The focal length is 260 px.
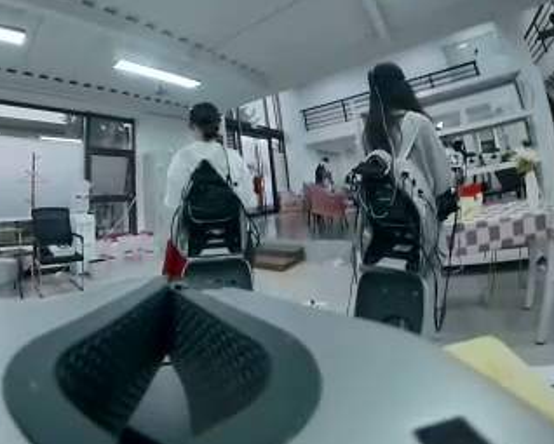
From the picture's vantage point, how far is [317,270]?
3.674 metres

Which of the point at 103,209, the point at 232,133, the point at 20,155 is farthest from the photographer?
the point at 232,133

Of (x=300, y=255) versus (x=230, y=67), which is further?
(x=300, y=255)

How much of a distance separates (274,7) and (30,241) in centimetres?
428.9

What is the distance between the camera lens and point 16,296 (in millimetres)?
2000

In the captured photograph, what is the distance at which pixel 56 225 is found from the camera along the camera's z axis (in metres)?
2.470

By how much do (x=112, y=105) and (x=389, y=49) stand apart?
436.1 centimetres

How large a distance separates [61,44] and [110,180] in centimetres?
252.1

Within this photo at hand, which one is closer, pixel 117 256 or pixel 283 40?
pixel 283 40

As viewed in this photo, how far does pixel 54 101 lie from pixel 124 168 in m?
1.713

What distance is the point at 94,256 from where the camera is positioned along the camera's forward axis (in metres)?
3.161

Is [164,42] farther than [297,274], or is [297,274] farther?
[297,274]

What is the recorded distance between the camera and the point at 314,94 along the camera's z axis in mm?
6288

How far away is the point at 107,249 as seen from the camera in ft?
10.946

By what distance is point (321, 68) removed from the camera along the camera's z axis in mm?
3656

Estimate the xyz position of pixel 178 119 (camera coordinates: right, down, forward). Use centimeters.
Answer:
(-186.8, -201.2, 469.4)

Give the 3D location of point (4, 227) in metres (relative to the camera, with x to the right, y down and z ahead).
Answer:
(-3.599, 0.365, 2.399)

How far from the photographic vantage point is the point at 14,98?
220.2cm

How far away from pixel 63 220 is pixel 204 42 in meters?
2.900

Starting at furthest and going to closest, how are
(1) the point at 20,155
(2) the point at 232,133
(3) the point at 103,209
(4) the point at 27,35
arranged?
(2) the point at 232,133 → (3) the point at 103,209 → (1) the point at 20,155 → (4) the point at 27,35

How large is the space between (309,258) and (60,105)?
15.078ft

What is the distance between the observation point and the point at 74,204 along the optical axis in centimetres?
298.1

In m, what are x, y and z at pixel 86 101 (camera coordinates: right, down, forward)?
(-2.938, -1.828, 3.085)
